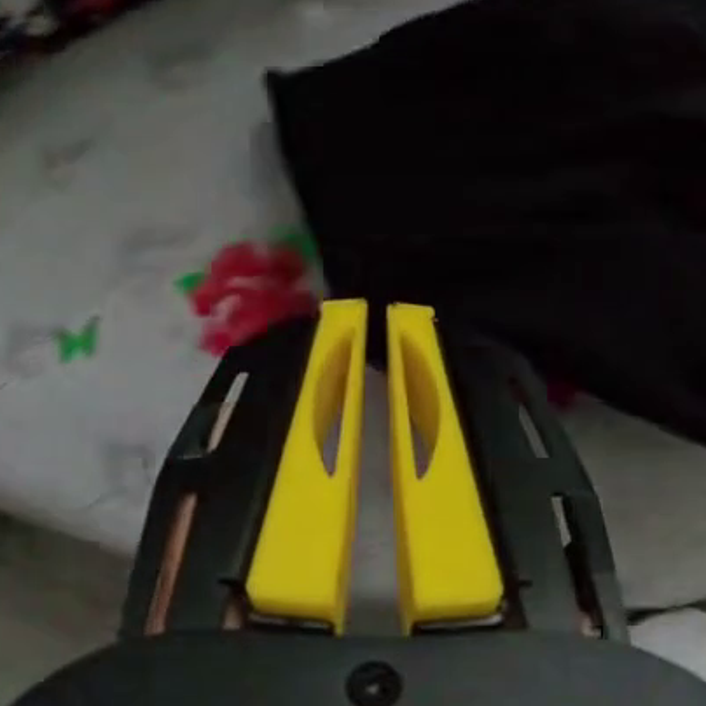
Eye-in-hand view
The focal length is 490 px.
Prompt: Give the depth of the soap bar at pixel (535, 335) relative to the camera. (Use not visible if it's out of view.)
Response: not visible

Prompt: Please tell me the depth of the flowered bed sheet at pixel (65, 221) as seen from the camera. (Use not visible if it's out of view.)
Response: Its depth is about 34.2 centimetres.

